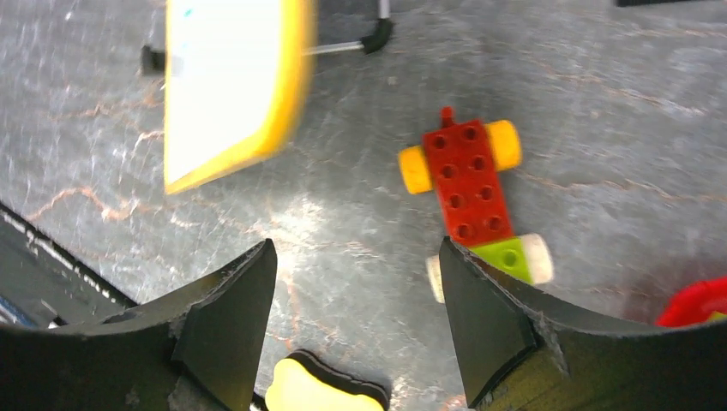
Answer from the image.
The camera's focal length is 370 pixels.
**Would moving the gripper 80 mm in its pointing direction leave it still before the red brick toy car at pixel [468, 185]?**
Nope

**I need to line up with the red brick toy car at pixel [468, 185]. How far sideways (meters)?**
Right by 0.057 m

